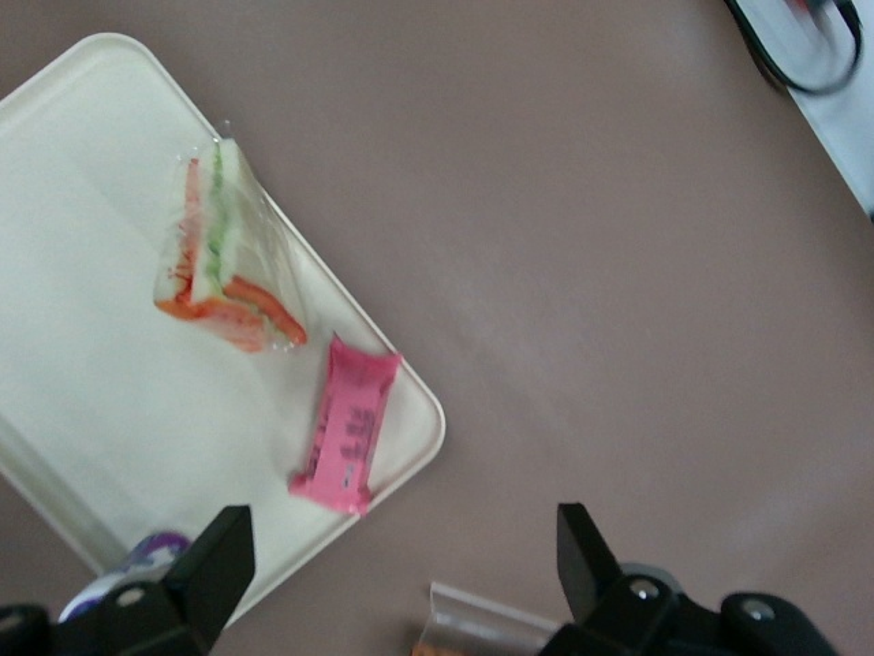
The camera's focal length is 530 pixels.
Which way to the tray near (82, 274) from the tool tip, left or right?
=> left
Along the approach direction, how far must the gripper still advance to reach the tray near (82, 274) (cm)?
=> 23.1
Along the gripper's own up/down axis, how far is the tray near (82, 274) from the gripper's pointing line (cm)? Use signs: + is down.
=> -6.4
